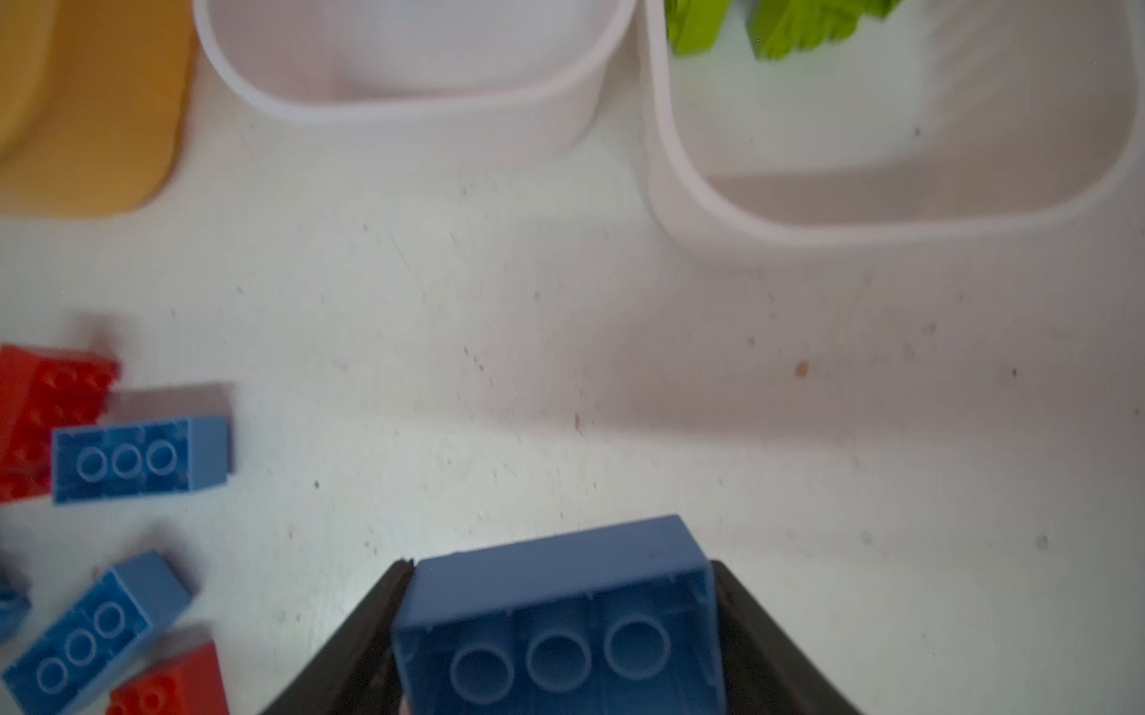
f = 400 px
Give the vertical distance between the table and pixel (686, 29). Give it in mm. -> 19 mm
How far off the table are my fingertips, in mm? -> 98 mm
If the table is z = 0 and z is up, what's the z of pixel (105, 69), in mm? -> 45 mm
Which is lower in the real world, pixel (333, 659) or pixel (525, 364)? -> pixel (525, 364)
